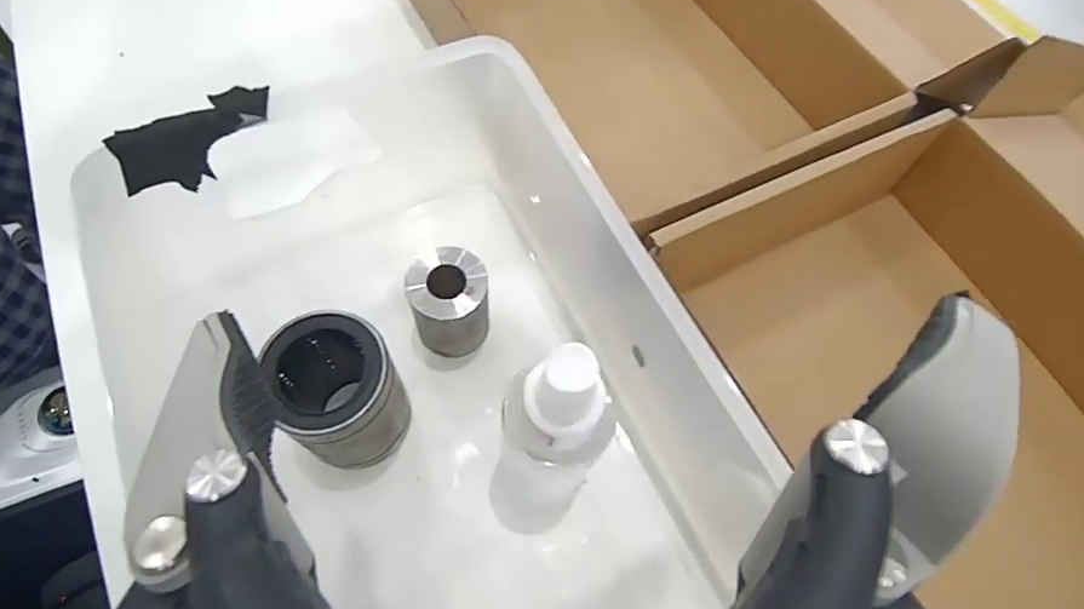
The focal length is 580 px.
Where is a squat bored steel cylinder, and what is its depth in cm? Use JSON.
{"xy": [448, 304], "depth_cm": 26.2}
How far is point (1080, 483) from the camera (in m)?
0.29
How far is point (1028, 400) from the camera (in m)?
0.31
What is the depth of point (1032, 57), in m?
0.31
